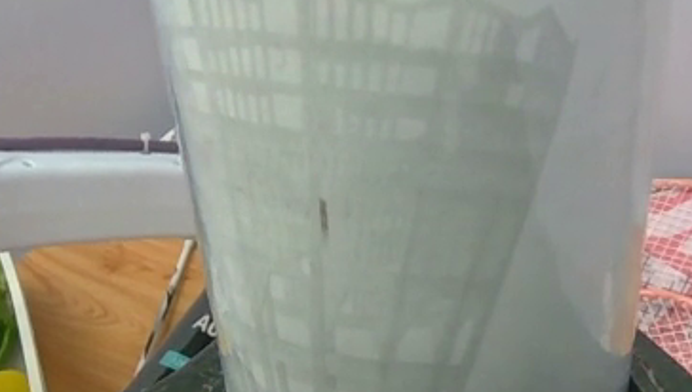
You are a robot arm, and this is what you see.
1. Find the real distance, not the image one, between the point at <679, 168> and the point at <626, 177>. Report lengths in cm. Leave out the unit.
71.0
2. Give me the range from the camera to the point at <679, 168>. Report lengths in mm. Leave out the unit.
731
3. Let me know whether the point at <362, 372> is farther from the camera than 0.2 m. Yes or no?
No.
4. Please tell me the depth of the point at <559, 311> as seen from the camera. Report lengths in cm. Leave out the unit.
8.1
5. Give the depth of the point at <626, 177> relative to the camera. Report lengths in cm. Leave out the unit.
8.0
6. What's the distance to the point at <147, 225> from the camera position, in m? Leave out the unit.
0.524
